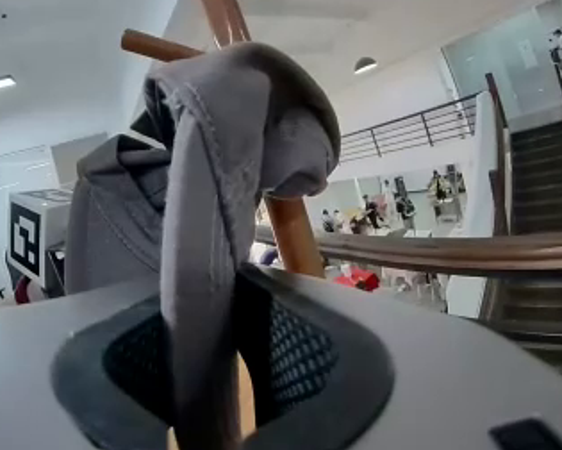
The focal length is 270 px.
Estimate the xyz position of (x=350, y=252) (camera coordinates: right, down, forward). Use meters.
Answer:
(0.163, 0.067, 0.658)

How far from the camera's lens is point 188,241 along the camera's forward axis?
82 mm

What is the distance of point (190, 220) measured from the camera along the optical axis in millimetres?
82

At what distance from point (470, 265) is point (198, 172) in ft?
1.76

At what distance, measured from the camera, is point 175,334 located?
81mm

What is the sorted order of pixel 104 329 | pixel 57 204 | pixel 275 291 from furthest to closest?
pixel 57 204
pixel 275 291
pixel 104 329

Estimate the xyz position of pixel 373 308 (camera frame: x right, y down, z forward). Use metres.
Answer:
(0.030, 0.027, 0.089)

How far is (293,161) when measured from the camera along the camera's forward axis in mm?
116

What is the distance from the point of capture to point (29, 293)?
0.588 feet

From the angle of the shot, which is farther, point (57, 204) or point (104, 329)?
point (57, 204)

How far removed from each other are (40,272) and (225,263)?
0.17 meters

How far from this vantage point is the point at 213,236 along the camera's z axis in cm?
8.6

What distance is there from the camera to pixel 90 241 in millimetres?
112

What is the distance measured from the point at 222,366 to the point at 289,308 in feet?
0.12

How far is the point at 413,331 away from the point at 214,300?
0.06 m

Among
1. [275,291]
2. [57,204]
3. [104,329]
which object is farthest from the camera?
[57,204]

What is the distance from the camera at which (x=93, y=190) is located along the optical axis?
107 millimetres

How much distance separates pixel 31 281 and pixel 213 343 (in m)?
0.19

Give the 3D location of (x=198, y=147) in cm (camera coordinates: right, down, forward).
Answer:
(-2.6, -2.4, 8.0)

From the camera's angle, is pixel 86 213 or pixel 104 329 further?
pixel 86 213

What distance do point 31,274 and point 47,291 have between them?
0.068 feet

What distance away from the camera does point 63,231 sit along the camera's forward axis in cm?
16.5

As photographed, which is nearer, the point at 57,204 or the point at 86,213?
the point at 86,213
